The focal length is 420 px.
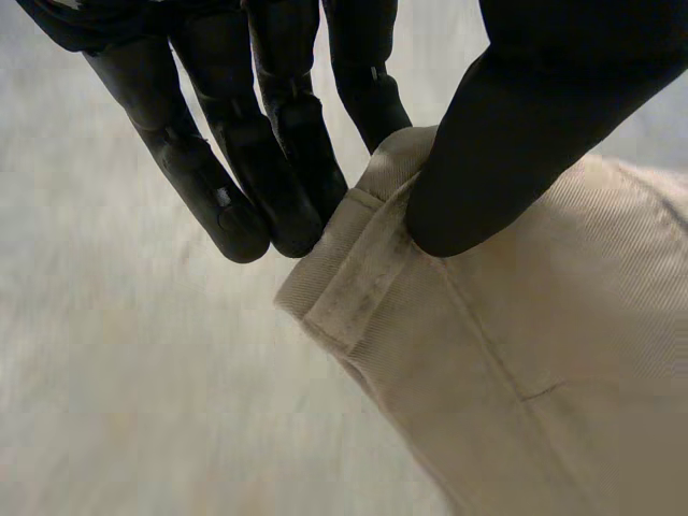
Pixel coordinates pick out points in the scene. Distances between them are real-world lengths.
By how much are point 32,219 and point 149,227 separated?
178mm

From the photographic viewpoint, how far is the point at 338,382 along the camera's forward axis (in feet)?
1.87

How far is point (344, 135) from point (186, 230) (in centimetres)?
28.9

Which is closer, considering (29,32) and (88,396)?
(88,396)

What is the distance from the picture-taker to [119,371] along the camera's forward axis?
554mm

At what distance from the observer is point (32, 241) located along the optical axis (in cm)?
62.0

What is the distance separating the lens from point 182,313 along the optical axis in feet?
1.93

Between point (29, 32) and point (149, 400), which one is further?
point (29, 32)

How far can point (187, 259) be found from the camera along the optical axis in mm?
614

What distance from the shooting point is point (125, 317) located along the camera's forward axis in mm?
582

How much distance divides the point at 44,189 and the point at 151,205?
0.572 ft

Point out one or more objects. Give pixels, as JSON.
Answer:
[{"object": "khaki garment", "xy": [538, 366]}]

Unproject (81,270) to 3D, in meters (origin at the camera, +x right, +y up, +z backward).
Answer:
(-0.382, -0.013, -0.606)

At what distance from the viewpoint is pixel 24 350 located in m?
0.56

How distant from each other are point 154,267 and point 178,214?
88 millimetres

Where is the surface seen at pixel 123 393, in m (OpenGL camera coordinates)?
(-0.288, -0.172, -0.543)

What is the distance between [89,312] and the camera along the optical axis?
582 millimetres
